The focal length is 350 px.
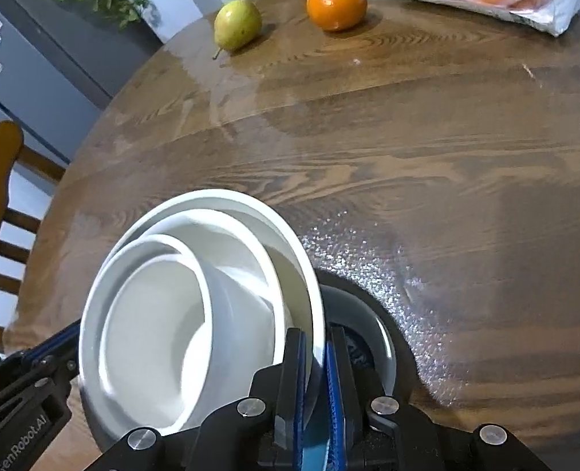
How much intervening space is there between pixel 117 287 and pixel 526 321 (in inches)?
7.76

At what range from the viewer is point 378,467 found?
0.203 feet

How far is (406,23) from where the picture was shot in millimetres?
285

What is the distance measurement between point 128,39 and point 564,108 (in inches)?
55.72

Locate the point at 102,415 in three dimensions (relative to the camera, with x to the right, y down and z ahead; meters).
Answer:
(-0.086, 0.080, 0.128)

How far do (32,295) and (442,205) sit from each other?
45.7 cm

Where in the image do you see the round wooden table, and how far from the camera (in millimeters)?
[484, 170], 187 millimeters

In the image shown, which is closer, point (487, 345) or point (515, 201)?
point (487, 345)

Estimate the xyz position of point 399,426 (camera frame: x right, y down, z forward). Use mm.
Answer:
(24, 42, 67)

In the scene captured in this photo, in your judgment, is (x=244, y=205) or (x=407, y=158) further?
(x=407, y=158)

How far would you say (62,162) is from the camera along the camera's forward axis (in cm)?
129.4

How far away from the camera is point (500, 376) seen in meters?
0.136

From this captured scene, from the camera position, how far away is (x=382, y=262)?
7.47 inches

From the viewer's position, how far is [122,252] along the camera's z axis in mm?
142

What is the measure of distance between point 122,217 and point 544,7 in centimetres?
42.3

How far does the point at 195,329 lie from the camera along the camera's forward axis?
0.559ft

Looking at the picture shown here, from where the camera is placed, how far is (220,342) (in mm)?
108

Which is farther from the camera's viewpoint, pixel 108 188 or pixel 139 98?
pixel 139 98
